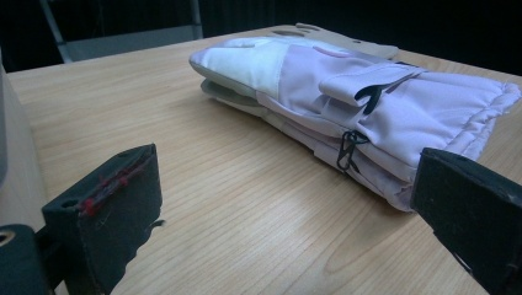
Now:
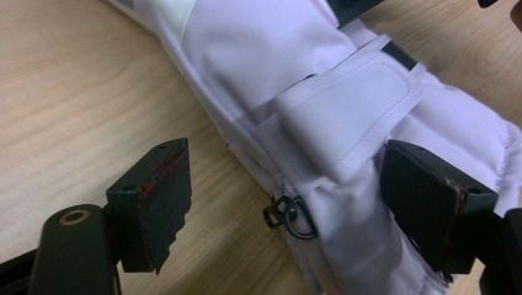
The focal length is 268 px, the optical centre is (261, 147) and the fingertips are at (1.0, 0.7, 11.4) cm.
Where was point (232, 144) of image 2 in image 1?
[316, 148]
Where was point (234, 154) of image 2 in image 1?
[318, 156]
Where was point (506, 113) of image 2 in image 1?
out of view
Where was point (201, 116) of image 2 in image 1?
[295, 148]
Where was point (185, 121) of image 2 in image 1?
[283, 153]
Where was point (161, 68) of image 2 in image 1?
[265, 133]
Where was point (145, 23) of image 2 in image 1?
[256, 113]
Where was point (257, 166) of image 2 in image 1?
[332, 148]
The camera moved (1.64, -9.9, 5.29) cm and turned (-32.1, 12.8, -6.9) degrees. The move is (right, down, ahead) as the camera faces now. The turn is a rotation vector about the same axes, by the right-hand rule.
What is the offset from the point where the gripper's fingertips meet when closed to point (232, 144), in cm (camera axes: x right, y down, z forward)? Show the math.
Match in image 1: (316, 148)
Lens distortion: small
Without the rotation = (316, 148) rotated by (32.1, -12.8, 6.9) degrees = (268, -14)
Parallax in y = -14 - 144 = -158 px
Pixels from centre = -14 - 147 = -161 px
Depth = (focal length * move down - pixels from centre * move ahead) / parallax = (268 * (-9.9) - (-161) * 5.29) / (-158) = (-2653.2 - (-851.69)) / (-158) = -1801.51 / (-158) = 11.4 cm
Right of the camera = (x - centre x) * depth / focal length = (232 - 261) * 11.4 / 268 = -1.2 cm
Down from the camera = (y - centre y) * depth / focal length = (144 - 147) * 11.4 / 268 = -0.1 cm
From the fingertips = (right, down, depth) - fingertips = (-1.2, -0.1, 11.4) - (1.0, 0.7, 11.4) = (-2.2, -0.8, 0.0) cm
Would closing now pinch that exact spot? maybe
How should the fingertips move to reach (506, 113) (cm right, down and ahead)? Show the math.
Match in image 1: out of view, so can't triangulate
Depth by eye ~ 19.6 cm
Right of the camera ~ 18.1 cm
Down from the camera ~ -2.5 cm
From the fingertips = (right, down, depth) - fingertips = (18.1, -2.5, 19.6) - (1.0, 0.7, 11.4) = (17.1, -3.2, 8.2) cm
Would closing now pinch that exact spot? no
